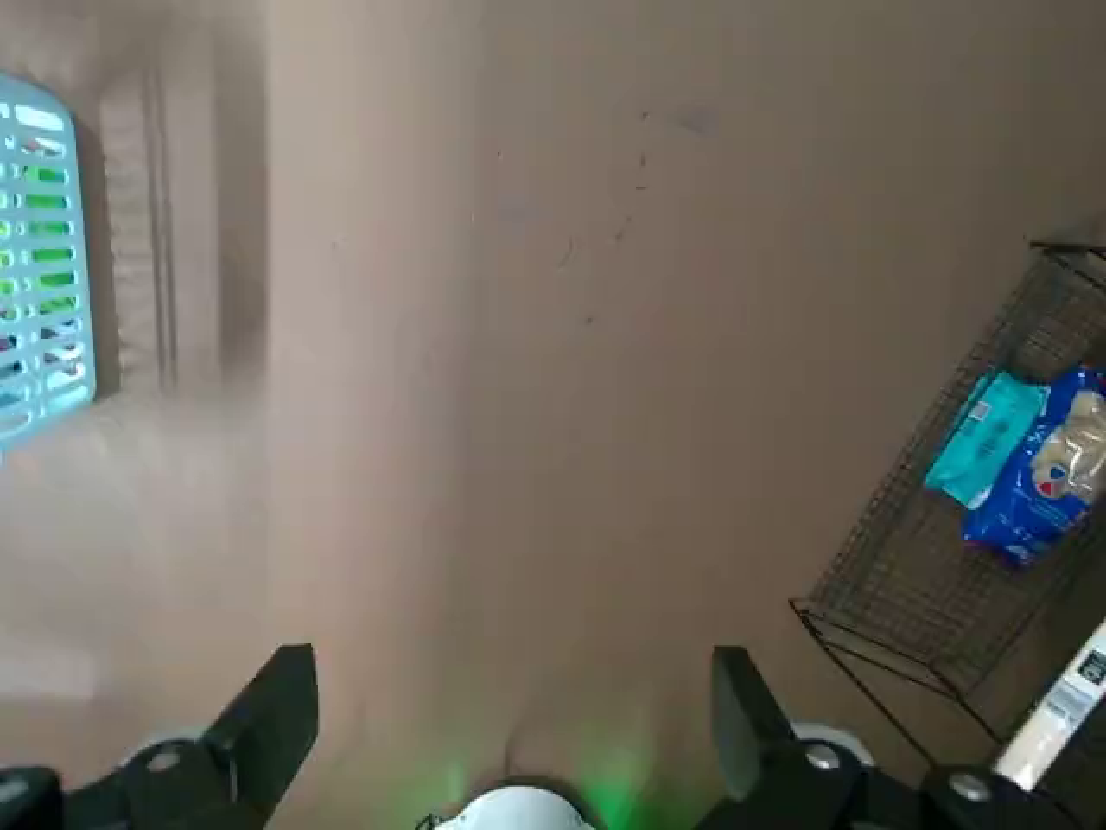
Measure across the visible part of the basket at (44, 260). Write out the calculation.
Actual span ≈ 24.6 cm
Opposite edges: (51, 92), (51, 419)
Span in the image = 419 − 92 = 327 px
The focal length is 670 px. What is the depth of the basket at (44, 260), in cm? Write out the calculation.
Depth = focal length × actual span / span in the image = 670 × 24.6 / 327 = 50.4 cm
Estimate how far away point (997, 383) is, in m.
0.583
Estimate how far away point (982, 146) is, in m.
0.554
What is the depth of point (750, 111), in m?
0.540
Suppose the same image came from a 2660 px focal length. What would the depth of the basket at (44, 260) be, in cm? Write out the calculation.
Depth = focal length × actual span / span in the image = 2660 × 24.6 / 327 = 200.1 cm
